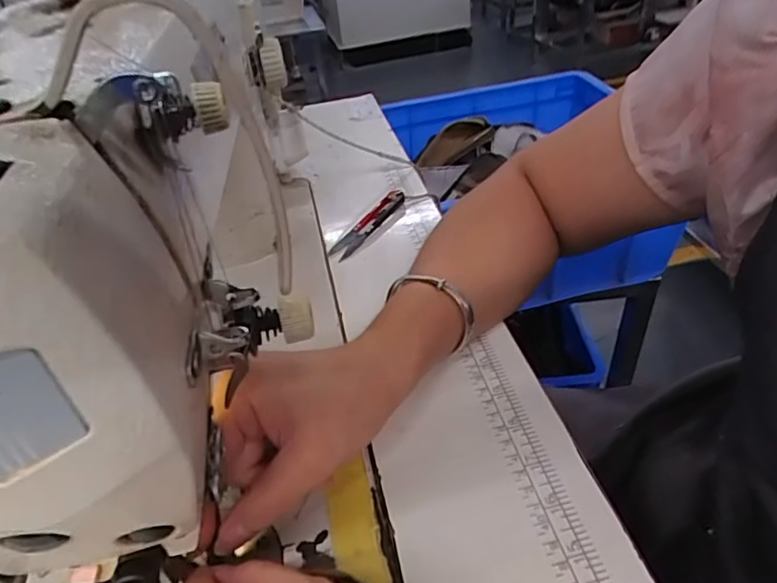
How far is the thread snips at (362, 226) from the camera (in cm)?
50.1
